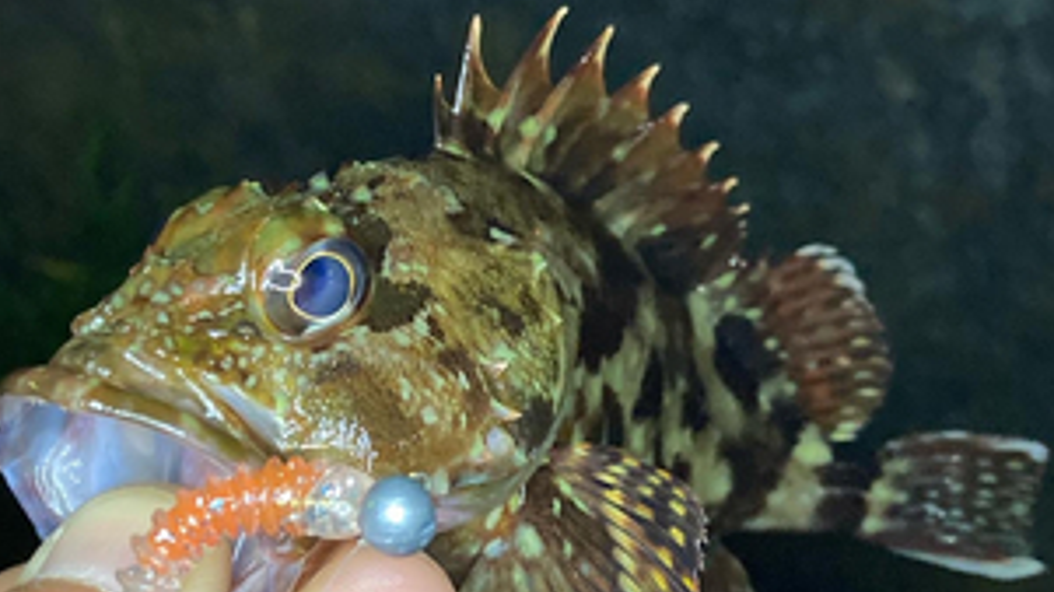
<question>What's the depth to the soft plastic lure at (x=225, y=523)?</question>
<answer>145 millimetres.</answer>
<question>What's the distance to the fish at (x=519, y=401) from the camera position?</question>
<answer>202 millimetres.</answer>
